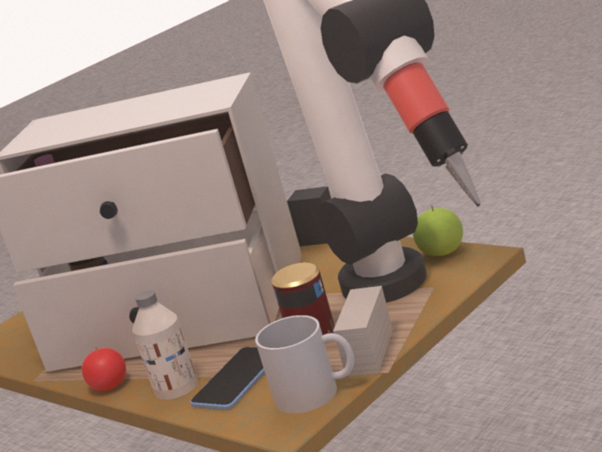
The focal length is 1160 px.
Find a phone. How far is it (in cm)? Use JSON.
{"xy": [231, 381], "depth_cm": 169.0}
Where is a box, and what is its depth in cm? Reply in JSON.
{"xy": [308, 214], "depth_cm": 207.3}
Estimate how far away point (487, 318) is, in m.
2.939
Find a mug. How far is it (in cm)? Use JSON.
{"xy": [300, 363], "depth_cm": 155.0}
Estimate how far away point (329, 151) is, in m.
1.771
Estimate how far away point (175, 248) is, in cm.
197.1
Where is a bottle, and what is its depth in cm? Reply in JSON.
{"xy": [162, 348], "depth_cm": 167.4}
